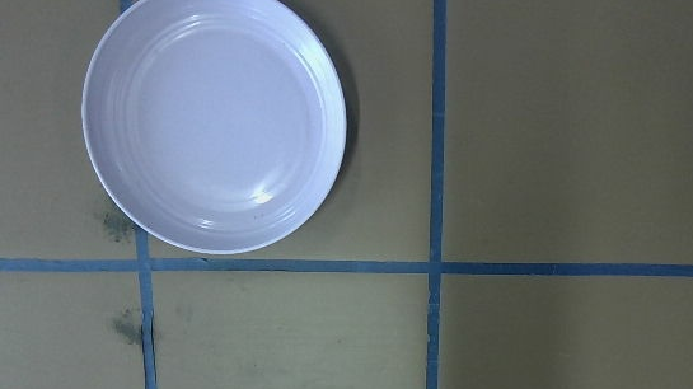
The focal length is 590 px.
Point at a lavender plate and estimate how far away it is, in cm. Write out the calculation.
Pixel: (215, 117)
Edges: (82, 116), (346, 116)
Span in pixels = 346 - 82 = 264 px
Actual span ≈ 19.7 cm
Distance = focal length · actual span / span in pixels = 590 · 19.7 / 264 = 44.0 cm
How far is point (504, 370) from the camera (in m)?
0.50
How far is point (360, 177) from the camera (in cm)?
46.8
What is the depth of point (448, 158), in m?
0.47
